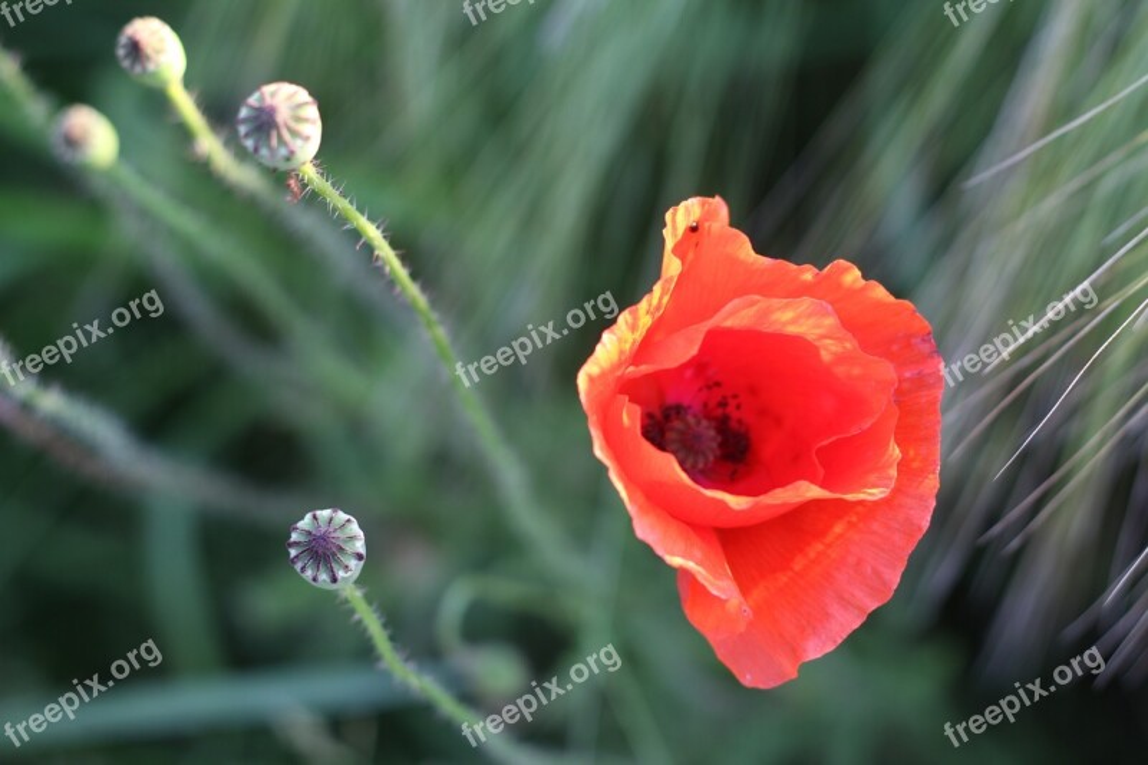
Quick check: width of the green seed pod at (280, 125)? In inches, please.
0.4 inches
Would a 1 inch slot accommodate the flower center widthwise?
Yes
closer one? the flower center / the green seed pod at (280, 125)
The green seed pod
